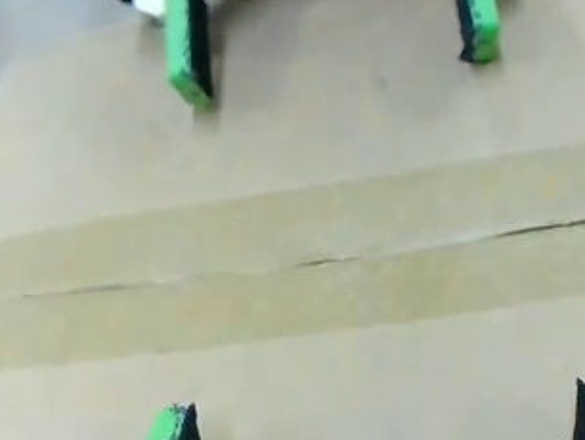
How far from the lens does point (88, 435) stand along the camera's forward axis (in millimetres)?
167

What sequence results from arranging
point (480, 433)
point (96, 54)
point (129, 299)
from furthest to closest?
point (96, 54) > point (129, 299) > point (480, 433)

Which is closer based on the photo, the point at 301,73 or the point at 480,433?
the point at 480,433

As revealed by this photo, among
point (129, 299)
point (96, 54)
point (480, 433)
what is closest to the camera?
point (480, 433)

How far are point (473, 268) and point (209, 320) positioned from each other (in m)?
0.07

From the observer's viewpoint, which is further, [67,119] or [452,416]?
[67,119]

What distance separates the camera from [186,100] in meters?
0.22

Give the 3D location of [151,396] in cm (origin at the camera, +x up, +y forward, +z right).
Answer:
(-4.4, 17.0, -3.6)

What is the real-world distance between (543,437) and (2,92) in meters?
0.23

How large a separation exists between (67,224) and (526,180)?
5.36 inches

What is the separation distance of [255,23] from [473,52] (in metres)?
0.08

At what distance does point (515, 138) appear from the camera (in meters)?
0.19

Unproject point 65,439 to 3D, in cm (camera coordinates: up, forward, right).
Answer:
(-5.6, 16.8, -6.0)

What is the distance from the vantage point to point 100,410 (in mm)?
171

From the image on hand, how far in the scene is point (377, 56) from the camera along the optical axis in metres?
0.22

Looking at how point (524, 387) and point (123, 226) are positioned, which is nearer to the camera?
point (524, 387)

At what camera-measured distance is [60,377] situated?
0.18 meters

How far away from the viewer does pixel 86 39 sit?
0.26 metres

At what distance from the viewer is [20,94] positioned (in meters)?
0.26

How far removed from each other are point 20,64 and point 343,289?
0.583 ft

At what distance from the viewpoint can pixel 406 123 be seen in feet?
0.65

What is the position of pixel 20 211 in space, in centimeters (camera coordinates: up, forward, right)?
(0.3, 21.8, -9.0)
